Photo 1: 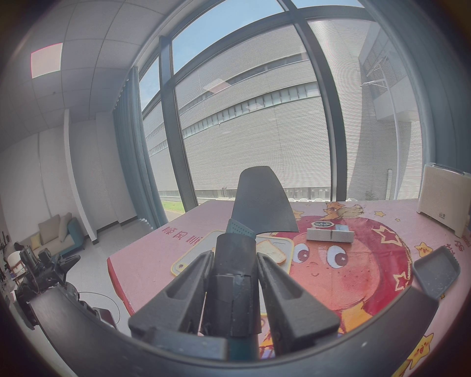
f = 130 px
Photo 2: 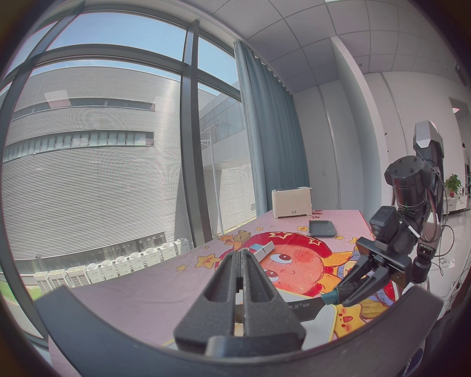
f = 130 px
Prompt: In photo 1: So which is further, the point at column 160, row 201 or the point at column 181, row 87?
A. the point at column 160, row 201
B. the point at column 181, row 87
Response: A.

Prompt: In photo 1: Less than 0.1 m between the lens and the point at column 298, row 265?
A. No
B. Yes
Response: A.

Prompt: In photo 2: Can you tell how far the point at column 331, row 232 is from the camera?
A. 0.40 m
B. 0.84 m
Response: A.

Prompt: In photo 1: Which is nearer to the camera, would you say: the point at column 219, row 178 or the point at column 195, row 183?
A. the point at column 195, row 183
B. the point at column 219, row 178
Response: B.

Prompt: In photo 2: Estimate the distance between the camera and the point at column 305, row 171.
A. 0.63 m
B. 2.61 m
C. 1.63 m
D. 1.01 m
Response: B.

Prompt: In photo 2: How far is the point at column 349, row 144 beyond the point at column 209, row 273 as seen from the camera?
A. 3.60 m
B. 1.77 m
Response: B.

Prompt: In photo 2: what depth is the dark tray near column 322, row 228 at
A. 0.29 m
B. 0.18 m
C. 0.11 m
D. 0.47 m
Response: D.

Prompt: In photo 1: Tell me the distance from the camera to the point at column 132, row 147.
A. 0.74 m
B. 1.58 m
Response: B.

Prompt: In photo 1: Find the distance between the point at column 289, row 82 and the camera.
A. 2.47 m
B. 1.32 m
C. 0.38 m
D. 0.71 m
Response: D.

